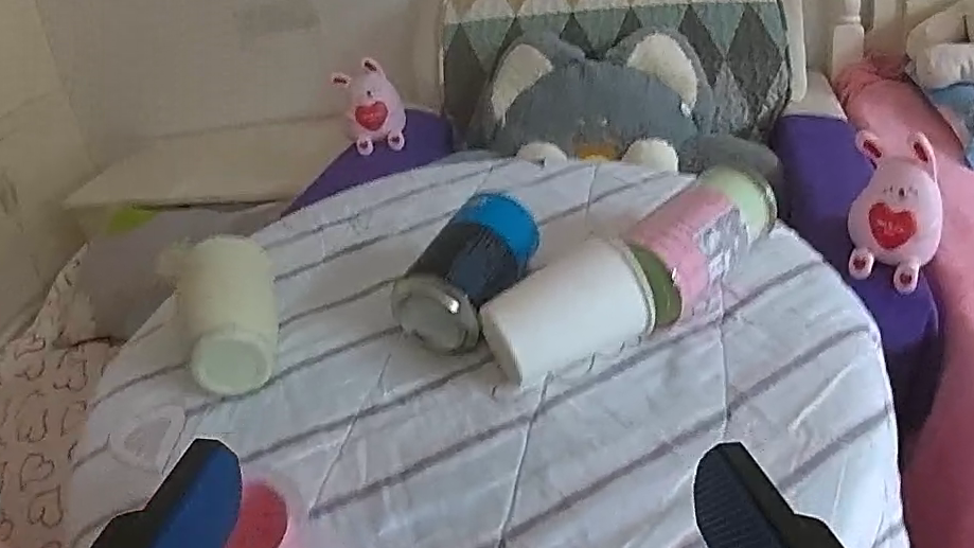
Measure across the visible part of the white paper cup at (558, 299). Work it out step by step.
True span ≈ 6.0 cm
Edges: (542, 266), (588, 358)
Span in pixels = √((588 - 542)² + (358 - 266)²) = 103 px
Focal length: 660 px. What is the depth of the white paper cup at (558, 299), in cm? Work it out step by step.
Distance from the camera = focal length · true span / span in pixels = 660 · 6.0 / 103 = 38.4 cm
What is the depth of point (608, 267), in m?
0.371
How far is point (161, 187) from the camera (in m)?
1.515
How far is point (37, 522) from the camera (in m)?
0.877
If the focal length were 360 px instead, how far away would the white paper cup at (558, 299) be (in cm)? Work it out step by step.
Distance from the camera = focal length · true span / span in pixels = 360 · 6.0 / 103 = 21.0 cm
